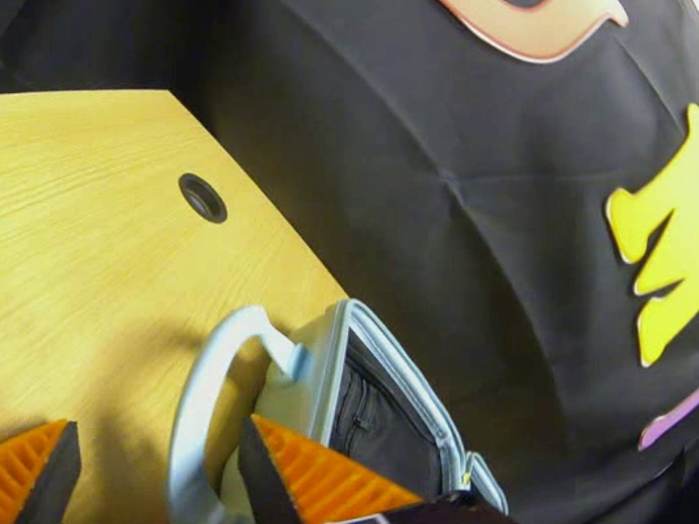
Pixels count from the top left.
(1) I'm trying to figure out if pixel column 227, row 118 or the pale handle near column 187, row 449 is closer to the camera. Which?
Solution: The pale handle near column 187, row 449.
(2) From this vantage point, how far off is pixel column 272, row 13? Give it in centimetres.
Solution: 35.0cm.
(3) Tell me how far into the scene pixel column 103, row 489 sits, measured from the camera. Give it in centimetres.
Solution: 10.3cm.
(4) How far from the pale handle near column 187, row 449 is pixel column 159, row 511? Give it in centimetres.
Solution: 5.8cm.
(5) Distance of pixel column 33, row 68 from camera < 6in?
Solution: Nope.
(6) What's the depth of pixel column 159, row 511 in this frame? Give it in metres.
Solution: 0.117m.
